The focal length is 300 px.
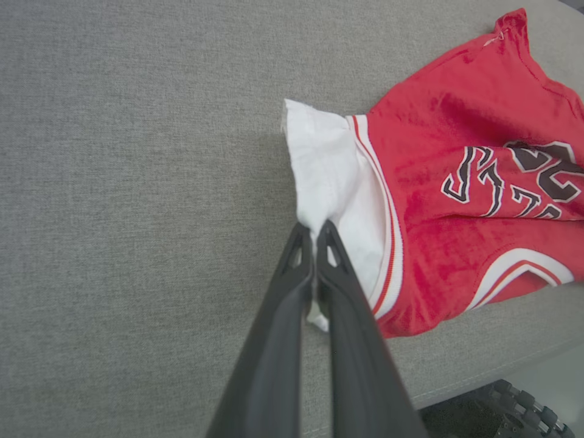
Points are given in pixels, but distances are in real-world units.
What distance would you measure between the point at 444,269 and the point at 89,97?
24.9cm

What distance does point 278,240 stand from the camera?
0.19 m

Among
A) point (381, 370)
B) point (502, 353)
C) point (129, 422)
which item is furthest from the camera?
point (502, 353)

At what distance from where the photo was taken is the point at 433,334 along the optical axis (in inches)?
8.39

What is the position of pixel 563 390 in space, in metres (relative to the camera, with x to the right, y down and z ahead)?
(0.596, 0.380, 0.613)

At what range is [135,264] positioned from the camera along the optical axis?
164 millimetres

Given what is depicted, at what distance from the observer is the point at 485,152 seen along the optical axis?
23.0 centimetres

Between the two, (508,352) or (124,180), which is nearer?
(124,180)

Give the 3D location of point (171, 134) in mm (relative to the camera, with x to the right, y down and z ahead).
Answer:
(-73, -52, 181)

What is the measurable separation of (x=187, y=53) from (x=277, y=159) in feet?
0.31

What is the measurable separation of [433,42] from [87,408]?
378 millimetres

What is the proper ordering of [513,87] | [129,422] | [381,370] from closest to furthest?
1. [381,370]
2. [129,422]
3. [513,87]

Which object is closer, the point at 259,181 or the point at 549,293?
the point at 259,181

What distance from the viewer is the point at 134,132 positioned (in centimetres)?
17.6

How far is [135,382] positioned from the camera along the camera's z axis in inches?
6.16

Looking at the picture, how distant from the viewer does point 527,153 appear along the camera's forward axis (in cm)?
23.7

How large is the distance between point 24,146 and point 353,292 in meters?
0.19

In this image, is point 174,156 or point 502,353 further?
point 502,353

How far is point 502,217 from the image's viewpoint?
23.1 cm

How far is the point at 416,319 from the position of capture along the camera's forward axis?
18.0 centimetres

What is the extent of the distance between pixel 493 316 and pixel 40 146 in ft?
1.08

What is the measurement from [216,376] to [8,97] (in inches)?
7.67

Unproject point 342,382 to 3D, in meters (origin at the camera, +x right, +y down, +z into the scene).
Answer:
(0.010, 0.032, 0.059)
